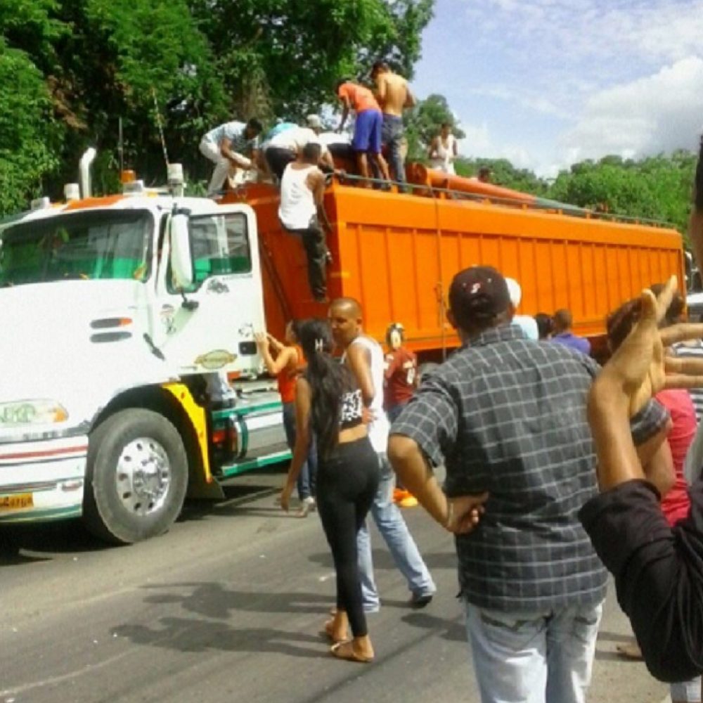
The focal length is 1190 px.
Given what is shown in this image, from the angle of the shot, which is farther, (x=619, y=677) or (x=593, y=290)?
(x=593, y=290)

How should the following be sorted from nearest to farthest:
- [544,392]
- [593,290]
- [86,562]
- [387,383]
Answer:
1. [544,392]
2. [86,562]
3. [387,383]
4. [593,290]

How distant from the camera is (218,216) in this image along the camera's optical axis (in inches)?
401

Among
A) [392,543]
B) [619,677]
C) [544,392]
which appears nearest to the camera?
[544,392]

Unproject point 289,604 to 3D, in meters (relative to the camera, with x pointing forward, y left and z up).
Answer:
(6.99, 0.36, -1.48)

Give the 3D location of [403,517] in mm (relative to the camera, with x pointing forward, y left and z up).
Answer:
(9680, -426, -1345)

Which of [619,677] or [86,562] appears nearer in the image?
[619,677]

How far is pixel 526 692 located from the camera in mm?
3326

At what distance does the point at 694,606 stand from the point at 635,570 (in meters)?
0.10

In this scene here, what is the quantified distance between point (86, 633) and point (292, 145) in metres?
5.81

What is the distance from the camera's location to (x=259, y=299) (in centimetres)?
1058

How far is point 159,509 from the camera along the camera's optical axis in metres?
9.11

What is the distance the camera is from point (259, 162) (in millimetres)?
11516

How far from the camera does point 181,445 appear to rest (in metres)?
9.34

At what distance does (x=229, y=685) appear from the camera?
5.57 metres

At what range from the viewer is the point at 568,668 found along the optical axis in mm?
3463

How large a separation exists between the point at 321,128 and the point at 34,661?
1129cm

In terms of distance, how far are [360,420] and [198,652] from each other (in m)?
1.50

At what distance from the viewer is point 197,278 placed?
9.95 meters

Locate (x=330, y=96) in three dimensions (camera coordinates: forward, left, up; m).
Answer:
(22.11, 0.38, 4.73)

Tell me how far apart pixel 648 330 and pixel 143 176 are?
19.4 meters

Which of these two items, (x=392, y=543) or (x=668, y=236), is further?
(x=668, y=236)

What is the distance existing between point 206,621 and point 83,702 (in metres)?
1.35
